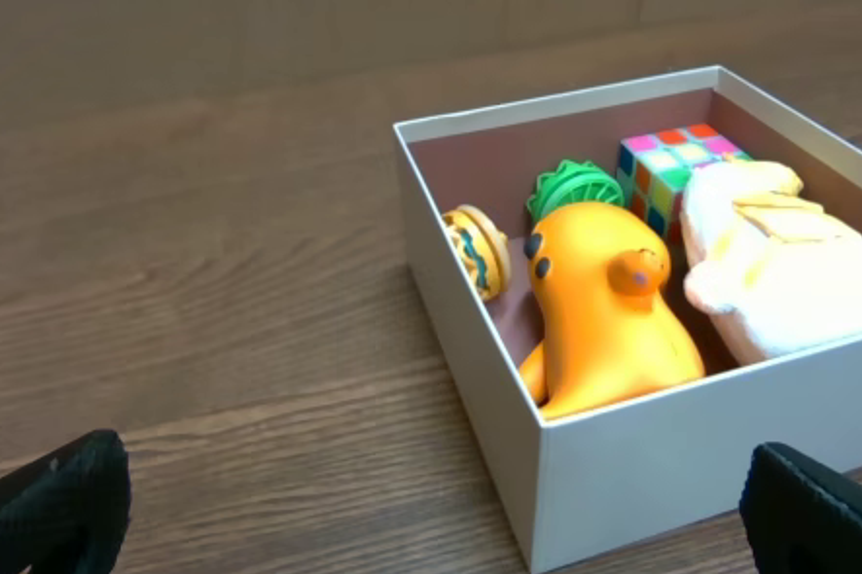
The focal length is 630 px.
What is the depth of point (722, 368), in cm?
28.3
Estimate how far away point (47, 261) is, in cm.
39.6
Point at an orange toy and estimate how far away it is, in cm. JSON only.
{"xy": [613, 355], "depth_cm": 23.3}
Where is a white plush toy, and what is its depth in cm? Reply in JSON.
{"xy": [798, 285], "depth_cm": 24.0}
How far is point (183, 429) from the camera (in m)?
0.290
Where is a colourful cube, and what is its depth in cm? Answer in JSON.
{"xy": [660, 156], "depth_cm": 34.4}
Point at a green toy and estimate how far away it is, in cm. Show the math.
Location: (578, 181)
Opposite edges: (533, 193), (614, 179)
Size in pixels = √((614 - 533)² + (193 - 179)²) = 82 px
Real size ≈ 4.4 cm
Depth = focal length × real size / size in pixels = 630 × 4.4 / 82 = 33.8 cm
